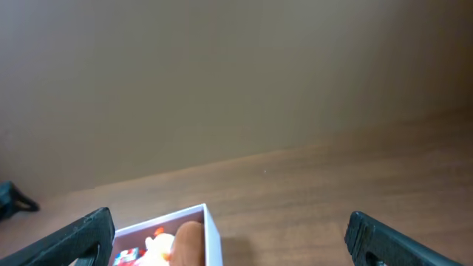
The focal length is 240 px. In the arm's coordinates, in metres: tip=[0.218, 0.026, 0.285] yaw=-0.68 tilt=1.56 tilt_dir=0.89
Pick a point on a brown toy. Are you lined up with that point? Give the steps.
Brown toy: pixel (188, 253)
Where the gripper would land if lowered vertically: below the picture
Error right in the picture ≈ -0.139 m
Error up in the picture ≈ 0.180 m
Picture right, in the arm's axes = (cos(yaw), sin(yaw)) = (cos(-0.68), sin(-0.68)) = (0.778, -0.629)
Picture up, in the arm's axes = (-sin(yaw), cos(yaw)) = (0.629, 0.778)
Move = error right × picture right + error up × picture up = -0.139 × (0.778, -0.629) + 0.180 × (0.629, 0.778) = (0.005, 0.227) m
Goal = tip + move = (0.218, 0.026) + (0.005, 0.227) = (0.223, 0.253) m
Distance to move = √(0.005² + 0.227²) = 0.227 m
Lined up (within 0.02 m)? 0.227 ≥ 0.02, so no
